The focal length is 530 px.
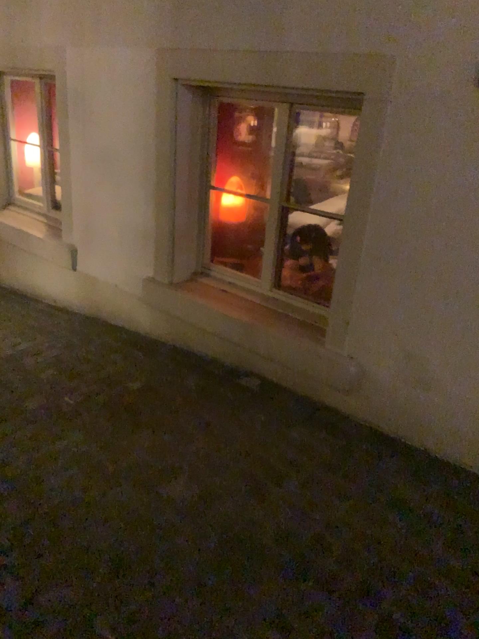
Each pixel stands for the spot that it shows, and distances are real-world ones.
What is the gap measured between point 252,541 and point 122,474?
0.57 m

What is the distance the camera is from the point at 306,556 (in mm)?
1639

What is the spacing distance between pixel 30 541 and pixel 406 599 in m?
1.14

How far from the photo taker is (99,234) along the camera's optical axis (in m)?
3.26

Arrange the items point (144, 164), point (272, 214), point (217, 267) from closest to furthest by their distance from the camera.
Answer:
1. point (272, 214)
2. point (144, 164)
3. point (217, 267)

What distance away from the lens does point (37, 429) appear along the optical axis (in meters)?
2.24

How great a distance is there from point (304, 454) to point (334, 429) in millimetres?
228

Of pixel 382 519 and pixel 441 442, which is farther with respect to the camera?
pixel 441 442

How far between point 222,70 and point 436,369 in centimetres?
156

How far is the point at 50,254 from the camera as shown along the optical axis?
3.72 m

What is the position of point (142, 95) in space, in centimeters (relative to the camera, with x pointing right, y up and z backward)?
(-49, 112, -273)

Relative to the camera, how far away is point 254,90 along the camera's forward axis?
2336 mm

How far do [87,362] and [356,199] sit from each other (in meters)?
1.63

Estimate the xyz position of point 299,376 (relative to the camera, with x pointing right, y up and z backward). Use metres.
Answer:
(0.28, -0.30, -2.46)

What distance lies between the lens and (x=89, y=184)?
126 inches

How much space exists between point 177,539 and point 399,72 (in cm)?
174

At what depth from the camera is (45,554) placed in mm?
1625

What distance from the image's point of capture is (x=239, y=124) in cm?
267

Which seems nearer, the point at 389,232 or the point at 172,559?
the point at 172,559

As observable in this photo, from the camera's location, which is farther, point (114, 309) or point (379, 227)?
point (114, 309)

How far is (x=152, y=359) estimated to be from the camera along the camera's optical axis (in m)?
2.86

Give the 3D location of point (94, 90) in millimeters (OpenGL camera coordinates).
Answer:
(-797, 1233, -2951)

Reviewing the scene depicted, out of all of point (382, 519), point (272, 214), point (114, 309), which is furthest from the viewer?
point (114, 309)
